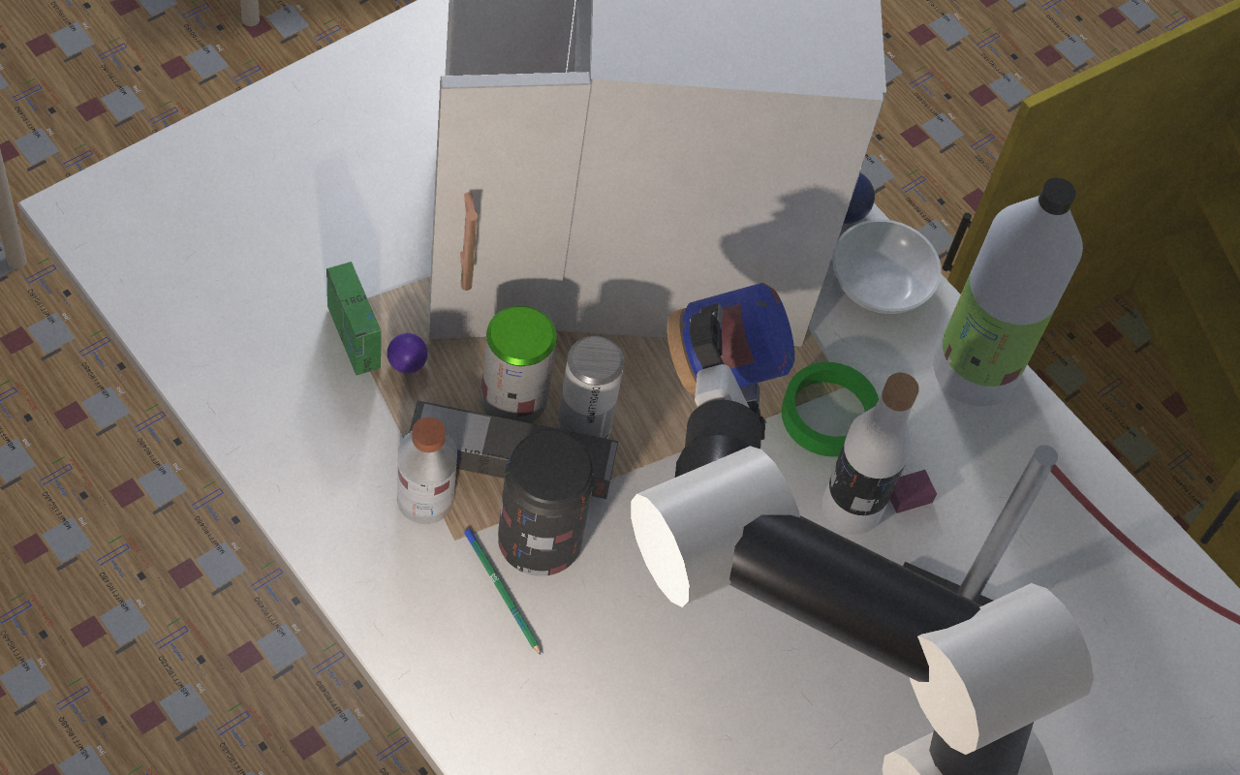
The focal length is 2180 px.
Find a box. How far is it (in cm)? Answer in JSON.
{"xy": [354, 318], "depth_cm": 208.9}
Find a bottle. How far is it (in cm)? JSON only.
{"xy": [426, 472], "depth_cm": 198.2}
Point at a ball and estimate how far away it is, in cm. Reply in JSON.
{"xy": [407, 353], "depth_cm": 211.5}
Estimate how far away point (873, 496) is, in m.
2.041
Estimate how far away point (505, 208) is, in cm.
198.4
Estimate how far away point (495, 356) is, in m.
2.031
